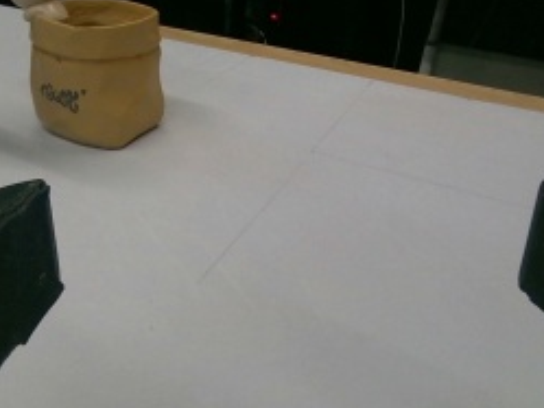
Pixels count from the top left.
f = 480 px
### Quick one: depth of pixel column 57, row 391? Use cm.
15.8 cm.

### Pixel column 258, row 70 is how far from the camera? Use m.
0.426 m.

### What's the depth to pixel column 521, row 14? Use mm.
1448 mm.

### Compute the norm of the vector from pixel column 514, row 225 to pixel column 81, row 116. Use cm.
24.8 cm.

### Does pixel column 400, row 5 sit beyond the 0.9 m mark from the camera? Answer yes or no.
Yes.

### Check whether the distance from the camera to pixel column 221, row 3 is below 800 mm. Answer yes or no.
No.

